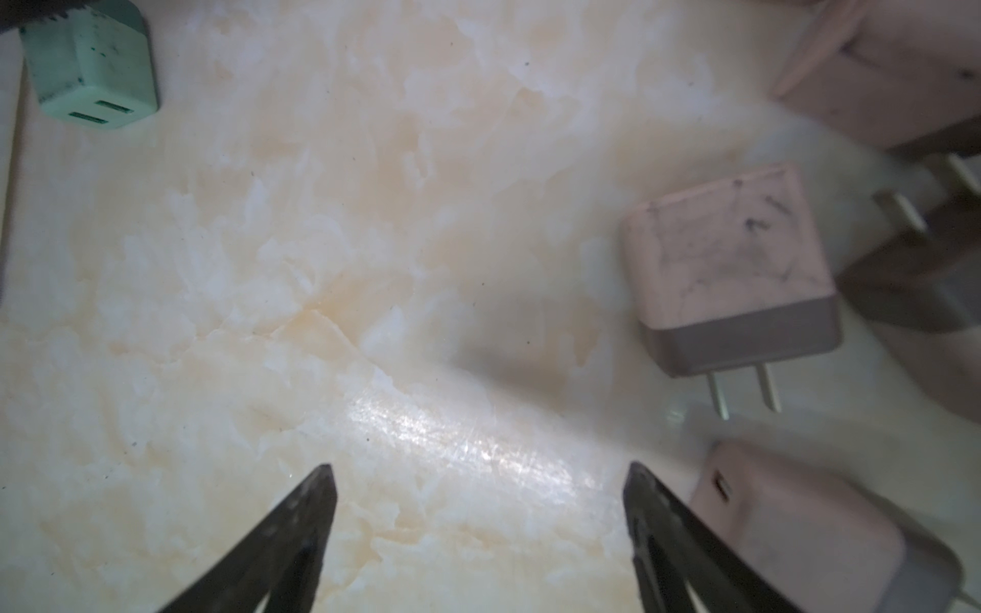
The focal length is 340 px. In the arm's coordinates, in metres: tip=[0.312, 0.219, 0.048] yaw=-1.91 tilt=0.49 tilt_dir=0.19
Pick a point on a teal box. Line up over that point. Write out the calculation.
Teal box: at (87, 49)
Going straight down, the gripper lands at: (509, 437)
Error right in the picture ≈ -0.175 m
Error up in the picture ≈ 0.144 m
Picture right, in the arm's axes = (cos(yaw), sin(yaw)) = (cos(-1.91), sin(-1.91)) = (-0.333, -0.943)
Picture up, in the arm's axes = (-sin(yaw), cos(yaw)) = (0.943, -0.333)
Move = error right · picture right + error up · picture up = -0.175 · (-0.333, -0.943) + 0.144 · (0.943, -0.333) = (0.194, 0.117) m
Goal = tip + move = (0.312, 0.219) + (0.194, 0.117) = (0.506, 0.336) m
Distance to move = √(0.194² + 0.117²) = 0.227 m
Lined up to begin with (within 0.02 m)? 0.227 ≥ 0.02, so no
